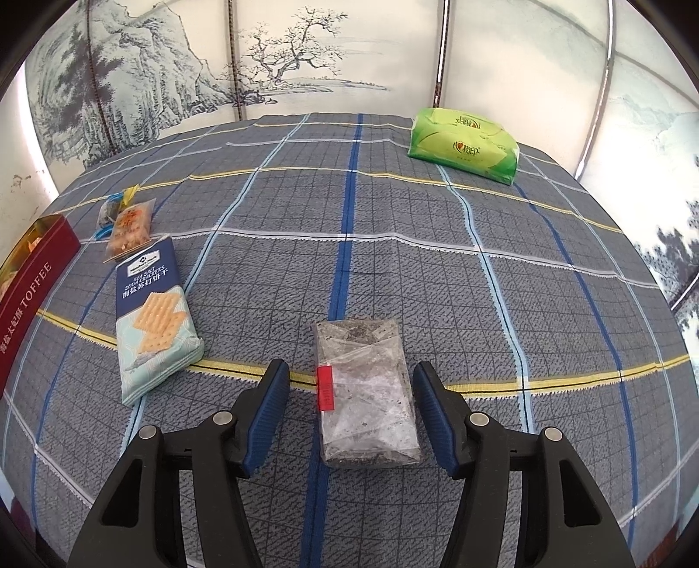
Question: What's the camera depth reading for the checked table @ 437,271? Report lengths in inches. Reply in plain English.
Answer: It's roughly 7 inches from the lens.

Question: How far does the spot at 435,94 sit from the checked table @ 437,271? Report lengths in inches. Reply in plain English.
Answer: That's roughly 22 inches.

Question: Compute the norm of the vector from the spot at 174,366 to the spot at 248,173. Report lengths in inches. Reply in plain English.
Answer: That's roughly 9 inches.

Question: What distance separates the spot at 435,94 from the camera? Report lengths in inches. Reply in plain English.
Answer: Roughly 19 inches.

